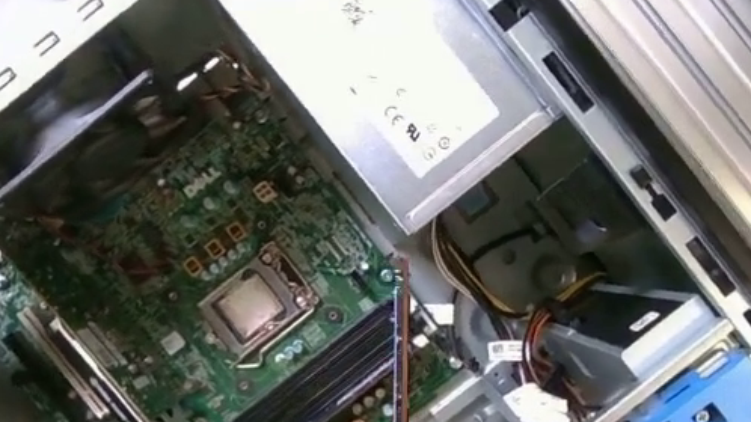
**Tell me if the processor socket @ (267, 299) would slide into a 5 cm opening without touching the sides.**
No.

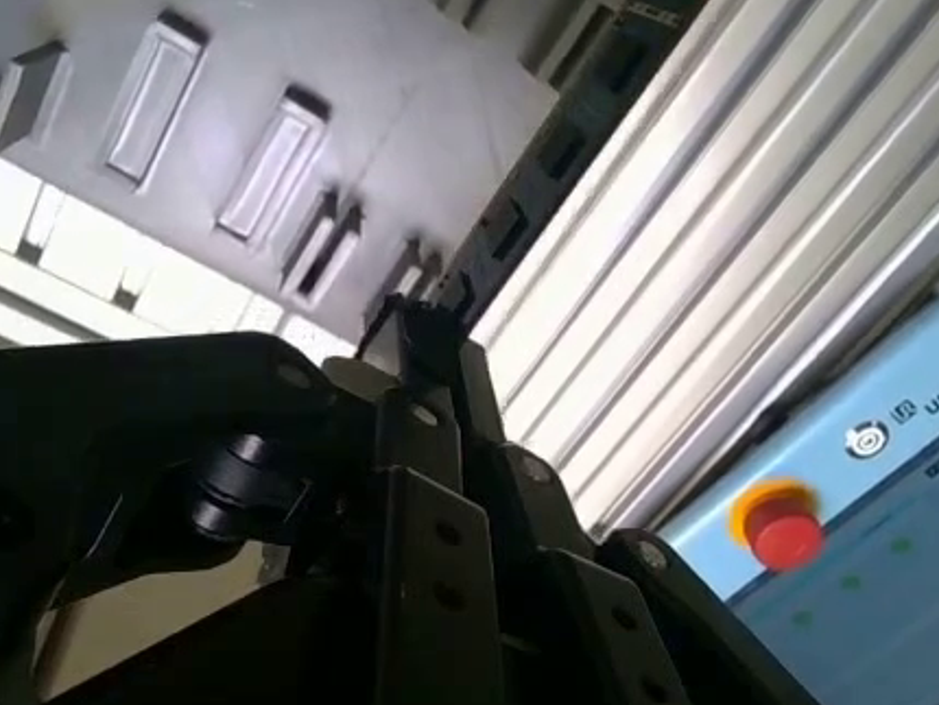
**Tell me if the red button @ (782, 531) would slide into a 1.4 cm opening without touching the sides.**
No.

